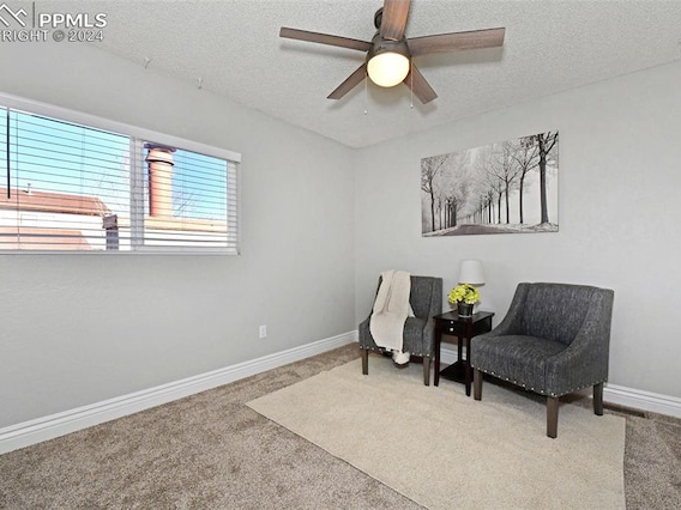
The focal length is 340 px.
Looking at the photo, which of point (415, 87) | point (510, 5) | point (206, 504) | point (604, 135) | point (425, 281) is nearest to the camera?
point (206, 504)

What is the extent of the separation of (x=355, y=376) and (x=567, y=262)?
2074 mm

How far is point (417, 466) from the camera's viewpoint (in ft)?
5.98

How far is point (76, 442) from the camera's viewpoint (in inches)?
80.8

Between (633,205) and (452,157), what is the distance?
1539mm

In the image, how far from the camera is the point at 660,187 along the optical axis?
7.96ft

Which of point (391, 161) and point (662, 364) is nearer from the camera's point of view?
point (662, 364)

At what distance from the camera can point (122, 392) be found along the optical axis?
2.39 meters

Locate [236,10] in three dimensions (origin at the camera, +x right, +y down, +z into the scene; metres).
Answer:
(-0.59, -1.39, 1.92)

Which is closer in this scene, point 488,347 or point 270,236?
point 488,347

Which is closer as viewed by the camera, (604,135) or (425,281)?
(604,135)

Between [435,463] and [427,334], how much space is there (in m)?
1.18

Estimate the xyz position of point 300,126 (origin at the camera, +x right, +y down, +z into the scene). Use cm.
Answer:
(-43, -138, 361)

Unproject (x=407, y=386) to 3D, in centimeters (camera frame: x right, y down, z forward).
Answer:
(57, 113, 290)

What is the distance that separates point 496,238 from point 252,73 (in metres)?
2.56

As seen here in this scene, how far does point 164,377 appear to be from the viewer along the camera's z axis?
8.56 feet

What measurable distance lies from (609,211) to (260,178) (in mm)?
2968

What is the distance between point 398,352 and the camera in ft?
10.1

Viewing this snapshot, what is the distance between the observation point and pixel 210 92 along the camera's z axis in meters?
2.86

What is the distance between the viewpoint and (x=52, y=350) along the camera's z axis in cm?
210

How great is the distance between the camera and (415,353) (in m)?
2.96

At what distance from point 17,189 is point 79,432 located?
155 centimetres

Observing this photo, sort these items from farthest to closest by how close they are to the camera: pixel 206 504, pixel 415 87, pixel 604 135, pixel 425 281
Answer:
pixel 425 281, pixel 604 135, pixel 415 87, pixel 206 504
